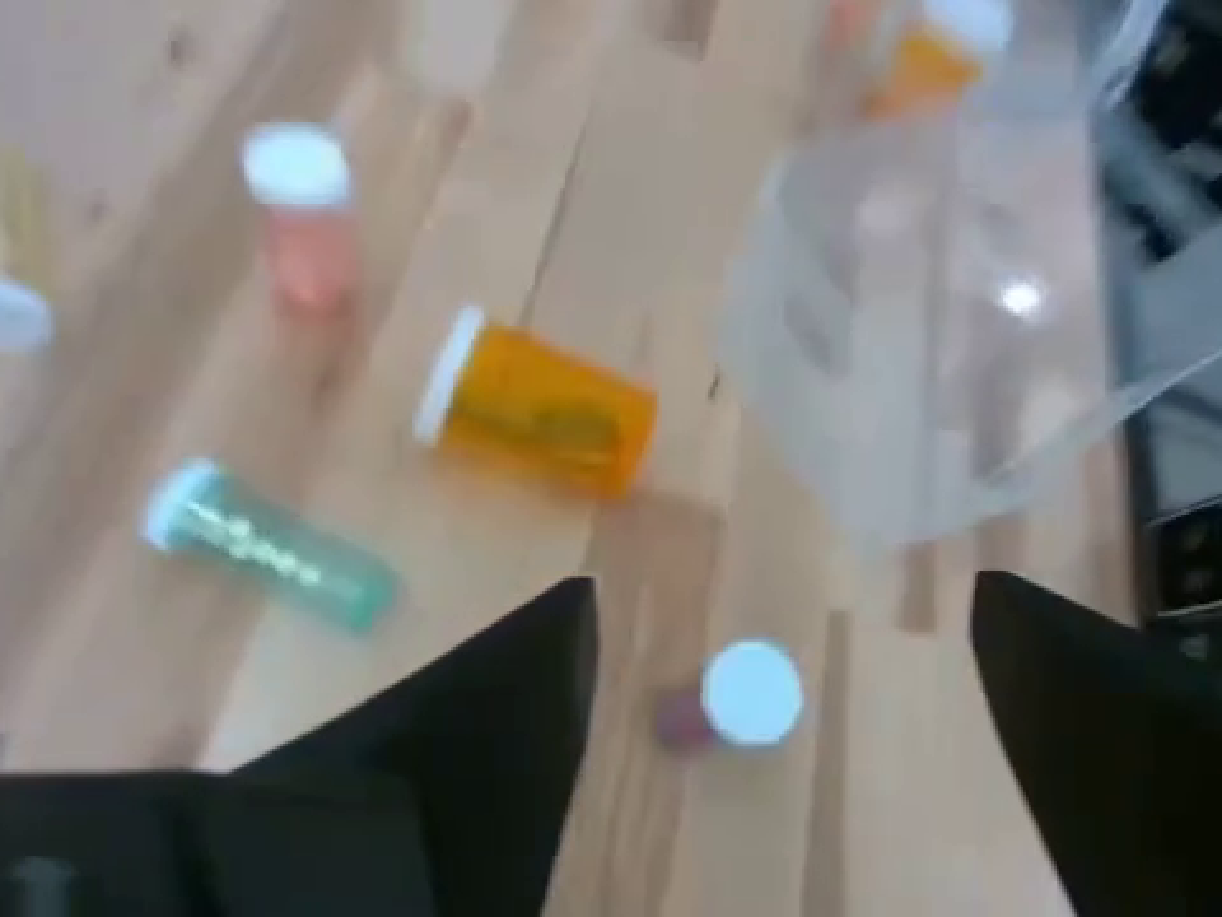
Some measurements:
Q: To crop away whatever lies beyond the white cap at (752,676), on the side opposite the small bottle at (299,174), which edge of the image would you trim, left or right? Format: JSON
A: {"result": "right"}
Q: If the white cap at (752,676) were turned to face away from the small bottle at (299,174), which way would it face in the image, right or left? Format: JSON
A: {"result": "right"}
